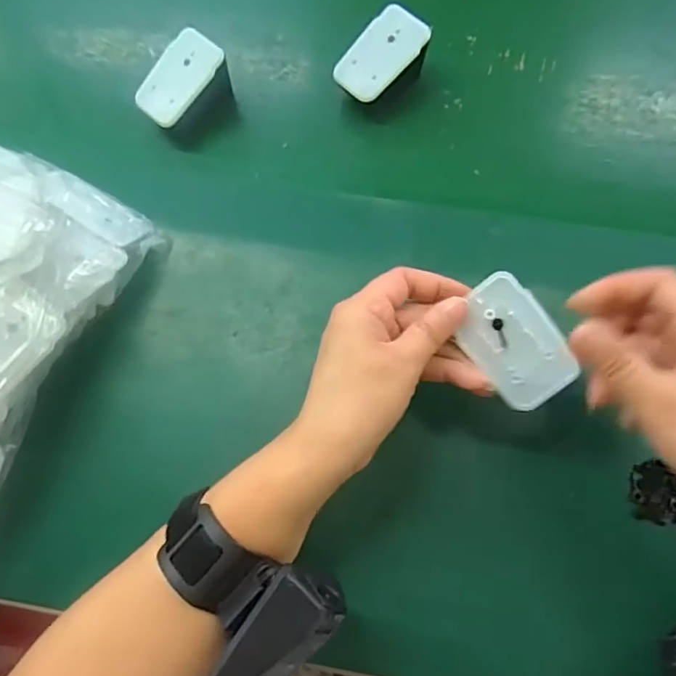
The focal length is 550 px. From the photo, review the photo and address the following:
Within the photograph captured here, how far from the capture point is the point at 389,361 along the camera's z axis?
0.26 m

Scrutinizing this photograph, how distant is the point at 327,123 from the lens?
41.2cm

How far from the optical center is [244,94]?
0.43m

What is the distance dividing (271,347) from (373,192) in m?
0.13

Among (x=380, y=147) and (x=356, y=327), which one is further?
(x=380, y=147)

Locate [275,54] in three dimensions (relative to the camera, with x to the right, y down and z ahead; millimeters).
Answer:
(-49, -223, 435)

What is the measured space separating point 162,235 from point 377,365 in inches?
7.74

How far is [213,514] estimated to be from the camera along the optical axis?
0.853 feet

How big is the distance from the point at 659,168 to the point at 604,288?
0.18 metres

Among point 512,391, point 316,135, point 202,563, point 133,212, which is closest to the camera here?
point 202,563

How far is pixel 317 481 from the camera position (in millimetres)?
258

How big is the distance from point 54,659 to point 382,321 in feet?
0.73

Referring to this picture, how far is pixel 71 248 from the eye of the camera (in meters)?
0.34

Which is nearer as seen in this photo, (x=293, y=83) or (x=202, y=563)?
(x=202, y=563)

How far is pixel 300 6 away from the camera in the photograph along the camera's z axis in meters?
0.70

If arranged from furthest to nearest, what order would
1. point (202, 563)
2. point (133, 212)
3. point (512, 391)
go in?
1. point (133, 212)
2. point (512, 391)
3. point (202, 563)

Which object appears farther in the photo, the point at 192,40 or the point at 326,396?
the point at 192,40

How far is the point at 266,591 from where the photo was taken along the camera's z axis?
24.8cm

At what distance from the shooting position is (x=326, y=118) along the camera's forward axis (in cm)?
41.4

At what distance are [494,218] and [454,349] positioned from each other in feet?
0.45

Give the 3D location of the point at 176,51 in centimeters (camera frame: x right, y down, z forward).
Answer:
(-11.4, -20.3, 39.3)

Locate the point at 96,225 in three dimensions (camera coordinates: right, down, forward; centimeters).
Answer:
(-15.3, -7.1, 35.0)

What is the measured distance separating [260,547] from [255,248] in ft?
0.67
